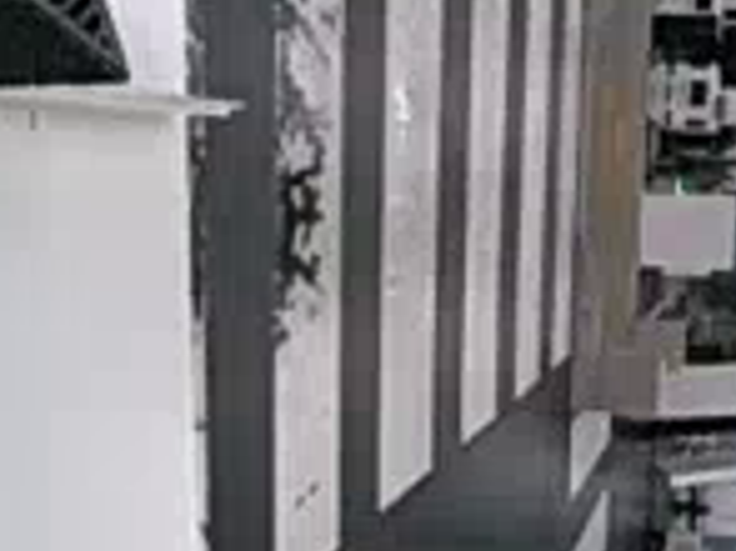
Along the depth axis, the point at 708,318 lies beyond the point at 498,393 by 8.94 meters.
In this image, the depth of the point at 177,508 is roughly 0.66 meters.
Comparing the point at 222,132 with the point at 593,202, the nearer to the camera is the point at 222,132.
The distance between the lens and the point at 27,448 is 0.53 meters.
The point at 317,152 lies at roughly 2.78 meters from the camera.
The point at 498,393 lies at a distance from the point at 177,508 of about 4.16 meters.
